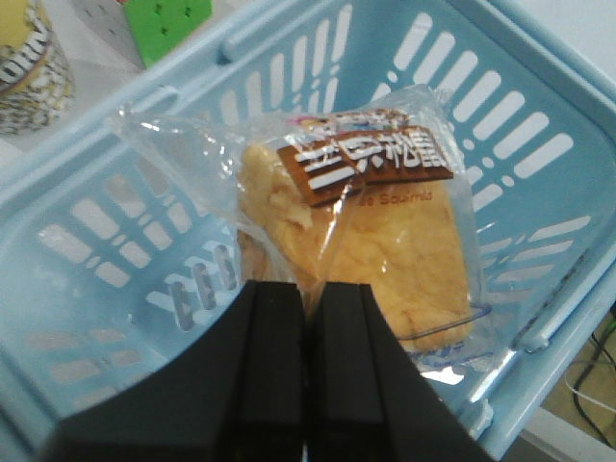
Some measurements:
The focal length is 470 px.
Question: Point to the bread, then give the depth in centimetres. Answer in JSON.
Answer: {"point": [385, 242], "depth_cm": 14.9}

